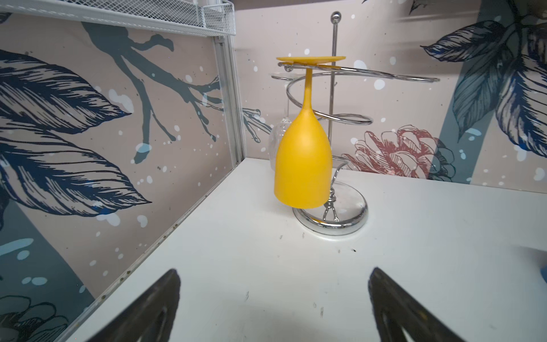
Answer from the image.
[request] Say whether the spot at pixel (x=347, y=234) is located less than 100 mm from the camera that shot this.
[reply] No
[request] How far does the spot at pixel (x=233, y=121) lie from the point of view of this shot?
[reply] Roughly 605 mm from the viewpoint.
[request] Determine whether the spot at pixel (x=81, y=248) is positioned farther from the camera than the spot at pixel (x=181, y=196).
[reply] No
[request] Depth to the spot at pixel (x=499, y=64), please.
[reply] It's roughly 387 mm from the lens.
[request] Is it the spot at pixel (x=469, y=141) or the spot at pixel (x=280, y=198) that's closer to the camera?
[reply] The spot at pixel (x=280, y=198) is in front.
